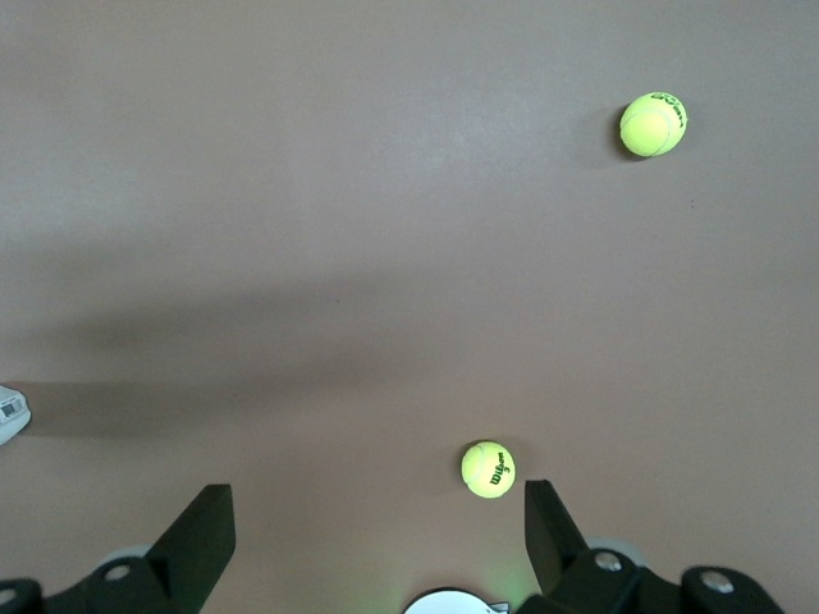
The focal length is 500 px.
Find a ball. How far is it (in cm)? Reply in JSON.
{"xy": [655, 120], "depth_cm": 52.6}
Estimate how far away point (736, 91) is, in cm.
56.8
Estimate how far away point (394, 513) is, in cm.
68.8
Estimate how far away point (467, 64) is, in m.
0.559
